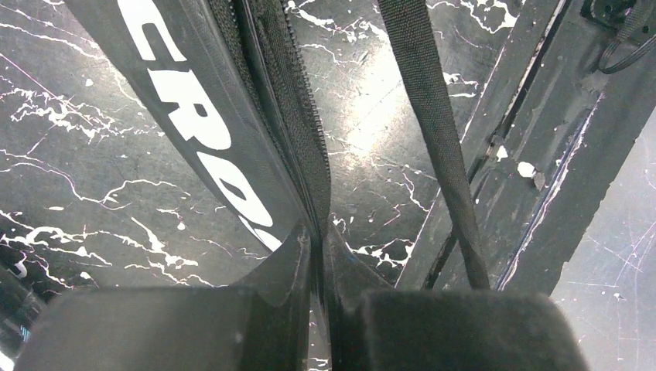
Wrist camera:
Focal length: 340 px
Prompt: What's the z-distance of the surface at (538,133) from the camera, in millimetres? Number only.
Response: 293

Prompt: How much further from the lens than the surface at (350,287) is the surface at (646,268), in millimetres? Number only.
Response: 260

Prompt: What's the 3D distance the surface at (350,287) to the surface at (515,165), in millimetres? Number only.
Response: 281

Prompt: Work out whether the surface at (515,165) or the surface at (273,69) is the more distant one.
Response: surface at (515,165)

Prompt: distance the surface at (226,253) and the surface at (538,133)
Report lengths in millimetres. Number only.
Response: 292

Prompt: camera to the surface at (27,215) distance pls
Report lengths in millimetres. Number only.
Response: 260

